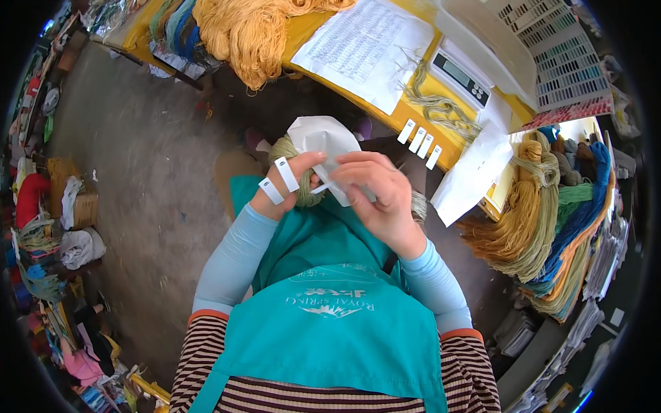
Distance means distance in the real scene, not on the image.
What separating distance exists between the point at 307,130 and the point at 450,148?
0.882ft

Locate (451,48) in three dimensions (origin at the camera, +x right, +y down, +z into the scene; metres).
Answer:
(0.248, -0.316, 0.289)

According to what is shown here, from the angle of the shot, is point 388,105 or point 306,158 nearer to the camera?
point 306,158

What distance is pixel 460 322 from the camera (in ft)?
0.922

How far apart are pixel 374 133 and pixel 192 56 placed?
0.813 meters

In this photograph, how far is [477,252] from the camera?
1.652 ft

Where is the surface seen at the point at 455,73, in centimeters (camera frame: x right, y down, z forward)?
(25.1, -26.0, 30.6)

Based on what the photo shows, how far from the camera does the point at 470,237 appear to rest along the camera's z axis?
1.673 ft

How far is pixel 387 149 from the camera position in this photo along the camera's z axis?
559 mm

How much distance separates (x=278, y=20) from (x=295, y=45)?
63mm

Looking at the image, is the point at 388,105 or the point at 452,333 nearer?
the point at 452,333

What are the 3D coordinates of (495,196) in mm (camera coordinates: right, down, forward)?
(361, -20, 362)

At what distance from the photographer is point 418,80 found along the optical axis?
32.9 cm

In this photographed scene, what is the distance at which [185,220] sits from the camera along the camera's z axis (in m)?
0.996

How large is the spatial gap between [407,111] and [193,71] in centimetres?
103.7

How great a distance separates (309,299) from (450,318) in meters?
0.249

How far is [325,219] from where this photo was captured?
53.9 centimetres

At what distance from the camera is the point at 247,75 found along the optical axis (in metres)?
0.328

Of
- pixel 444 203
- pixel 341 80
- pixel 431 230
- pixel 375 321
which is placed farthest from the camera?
pixel 431 230

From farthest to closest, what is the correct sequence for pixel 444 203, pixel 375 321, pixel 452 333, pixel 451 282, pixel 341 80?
pixel 444 203 > pixel 341 80 > pixel 451 282 > pixel 452 333 > pixel 375 321

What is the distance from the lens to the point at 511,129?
347 millimetres

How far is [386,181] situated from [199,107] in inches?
45.53

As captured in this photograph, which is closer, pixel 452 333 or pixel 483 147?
pixel 452 333
